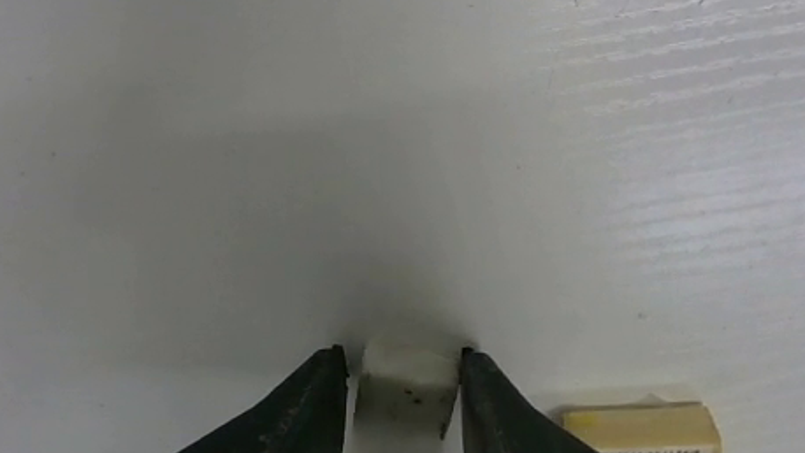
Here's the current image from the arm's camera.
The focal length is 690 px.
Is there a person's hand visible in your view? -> No, there isn't.
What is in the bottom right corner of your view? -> A yellowish block-shaped object, partly cut off
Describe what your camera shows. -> Two dark gripper fingers sit on either side of a small whitish block above a pale surface with some ridged texture, with a yellowish object partly in view nearby.
